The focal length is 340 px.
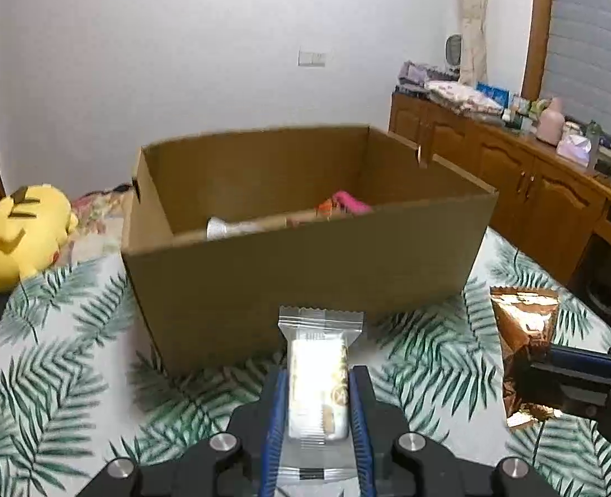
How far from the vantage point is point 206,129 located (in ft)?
6.138

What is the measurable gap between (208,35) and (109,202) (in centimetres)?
113.1

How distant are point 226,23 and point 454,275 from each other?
1883 millimetres

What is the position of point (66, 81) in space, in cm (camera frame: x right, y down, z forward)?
(-130.1, -95.6, 136.0)

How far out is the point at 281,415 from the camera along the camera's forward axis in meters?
0.098

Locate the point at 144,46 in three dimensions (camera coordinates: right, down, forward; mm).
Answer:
(-865, -1109, 1460)

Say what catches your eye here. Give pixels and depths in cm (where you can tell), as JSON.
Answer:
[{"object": "clear-wrapped pale snack", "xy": [320, 387]}, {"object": "open brown cardboard box", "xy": [300, 259], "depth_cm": 22.5}]

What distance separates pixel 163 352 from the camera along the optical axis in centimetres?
22.5

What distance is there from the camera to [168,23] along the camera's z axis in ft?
4.717

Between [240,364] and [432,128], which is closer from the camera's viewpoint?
[240,364]

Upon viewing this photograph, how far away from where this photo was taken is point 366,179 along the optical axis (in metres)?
0.471

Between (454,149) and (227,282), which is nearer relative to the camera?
(227,282)

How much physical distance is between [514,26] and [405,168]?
197.4cm

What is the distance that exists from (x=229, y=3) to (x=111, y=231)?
4.661ft

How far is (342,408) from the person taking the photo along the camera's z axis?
0.106 metres

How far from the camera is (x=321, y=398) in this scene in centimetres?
10.8

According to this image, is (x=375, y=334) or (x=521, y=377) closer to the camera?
(x=521, y=377)

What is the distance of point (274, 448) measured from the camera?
8.1cm
